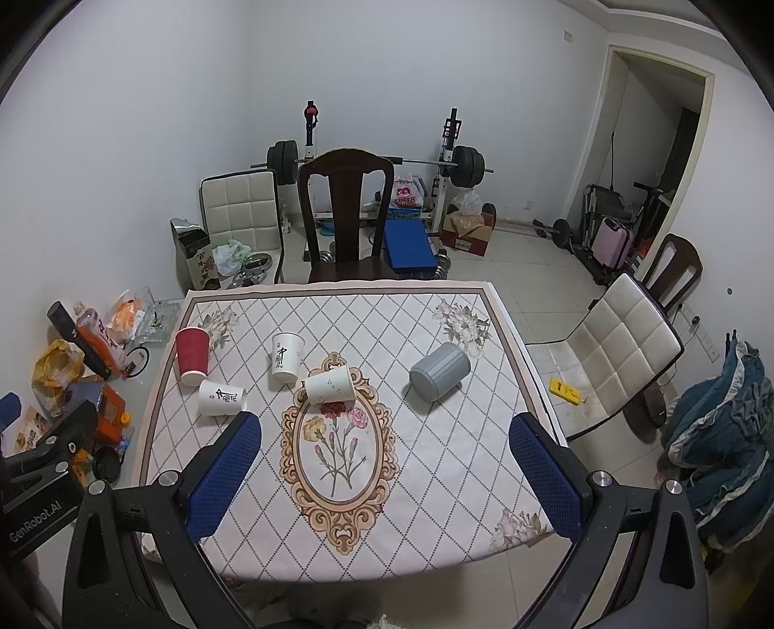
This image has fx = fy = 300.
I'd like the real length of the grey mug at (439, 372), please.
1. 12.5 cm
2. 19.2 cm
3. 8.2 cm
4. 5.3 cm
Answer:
1
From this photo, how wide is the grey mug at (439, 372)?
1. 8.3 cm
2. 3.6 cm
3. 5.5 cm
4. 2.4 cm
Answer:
1
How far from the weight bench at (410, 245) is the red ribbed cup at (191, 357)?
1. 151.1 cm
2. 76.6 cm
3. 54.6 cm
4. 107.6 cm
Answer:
1
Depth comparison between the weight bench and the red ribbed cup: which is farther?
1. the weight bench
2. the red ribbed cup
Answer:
1
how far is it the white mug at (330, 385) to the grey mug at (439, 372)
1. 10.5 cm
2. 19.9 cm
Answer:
2
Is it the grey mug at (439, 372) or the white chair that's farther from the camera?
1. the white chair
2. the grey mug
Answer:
1
